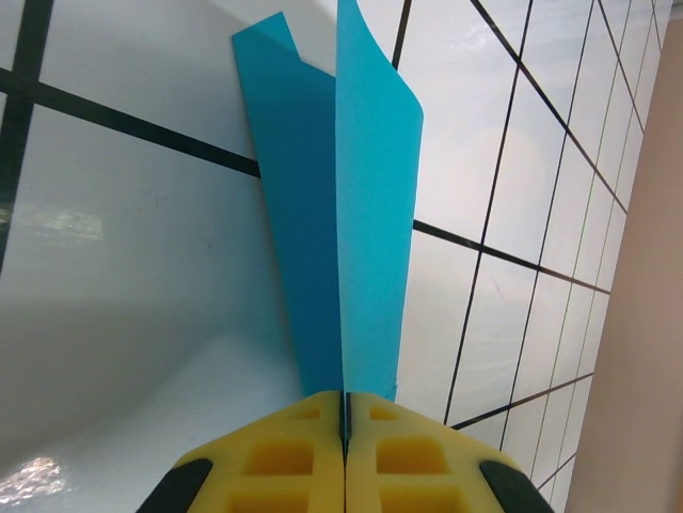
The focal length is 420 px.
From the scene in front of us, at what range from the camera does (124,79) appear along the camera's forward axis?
86mm

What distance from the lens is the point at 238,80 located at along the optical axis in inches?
4.13

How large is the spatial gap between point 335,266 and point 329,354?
0.029 meters

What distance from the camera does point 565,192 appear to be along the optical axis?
0.316 meters

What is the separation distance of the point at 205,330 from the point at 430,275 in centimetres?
11.0

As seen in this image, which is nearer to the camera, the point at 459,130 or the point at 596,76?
the point at 459,130

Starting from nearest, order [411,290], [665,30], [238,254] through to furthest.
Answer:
[238,254]
[411,290]
[665,30]

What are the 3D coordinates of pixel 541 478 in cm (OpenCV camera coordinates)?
(19.5, 21.1, 40.3)

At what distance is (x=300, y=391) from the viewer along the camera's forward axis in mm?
139

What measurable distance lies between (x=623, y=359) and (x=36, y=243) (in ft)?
2.115

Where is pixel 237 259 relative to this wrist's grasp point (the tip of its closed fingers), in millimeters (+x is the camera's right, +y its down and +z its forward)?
(-29, -34, 19)

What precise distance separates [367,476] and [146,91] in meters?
0.086

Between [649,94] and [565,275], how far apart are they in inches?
12.32

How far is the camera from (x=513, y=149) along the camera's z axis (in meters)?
0.234

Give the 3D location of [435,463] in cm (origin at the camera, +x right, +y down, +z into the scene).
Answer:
(1.6, 3.4, 6.9)

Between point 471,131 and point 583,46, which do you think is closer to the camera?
point 471,131

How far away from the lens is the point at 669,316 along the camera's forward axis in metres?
0.520

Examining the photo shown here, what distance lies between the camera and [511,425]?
310mm

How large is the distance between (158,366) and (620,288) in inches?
24.05

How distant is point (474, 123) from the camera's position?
0.196 m

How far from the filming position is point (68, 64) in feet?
0.258

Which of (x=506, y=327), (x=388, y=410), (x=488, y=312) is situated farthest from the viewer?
(x=506, y=327)

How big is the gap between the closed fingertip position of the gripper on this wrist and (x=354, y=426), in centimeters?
2.0

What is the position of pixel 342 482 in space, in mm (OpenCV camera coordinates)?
(0, 31, 59)

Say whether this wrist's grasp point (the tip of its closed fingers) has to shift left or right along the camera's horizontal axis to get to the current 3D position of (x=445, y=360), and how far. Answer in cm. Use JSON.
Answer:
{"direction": "right", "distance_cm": 5.2}

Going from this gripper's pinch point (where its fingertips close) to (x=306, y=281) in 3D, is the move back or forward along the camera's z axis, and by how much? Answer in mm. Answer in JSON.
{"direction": "forward", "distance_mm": 33}

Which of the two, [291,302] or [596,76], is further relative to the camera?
[596,76]
